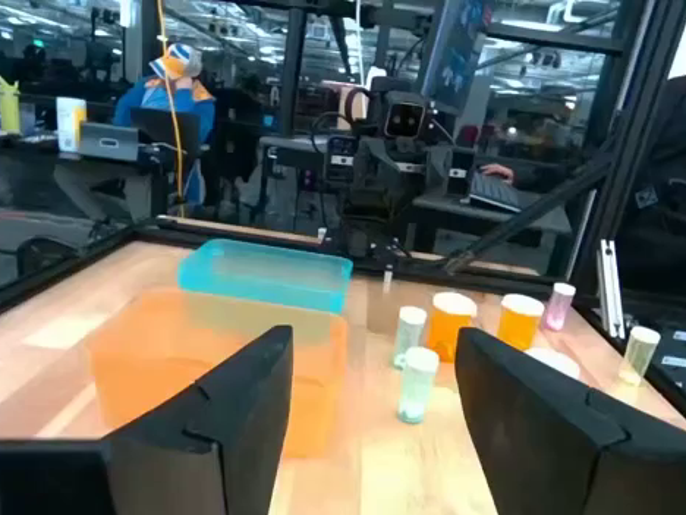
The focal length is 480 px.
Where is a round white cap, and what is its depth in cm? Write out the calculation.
Position in the image: (452, 301)
Opposite edges: (432, 302), (476, 305)
Size in pixels = √((476 − 432)² + (305 − 302)²) = 44 px
Actual size ≈ 4.7 cm
Depth = focal length × actual size / size in pixels = 480 × 4.7 / 44 = 51.3 cm
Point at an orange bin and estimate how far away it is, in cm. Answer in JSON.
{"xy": [178, 330], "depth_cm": 44.8}
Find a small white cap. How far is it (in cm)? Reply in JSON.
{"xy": [644, 335], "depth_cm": 52.1}
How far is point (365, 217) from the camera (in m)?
0.741
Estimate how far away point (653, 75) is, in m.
0.645
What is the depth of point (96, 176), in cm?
216.1
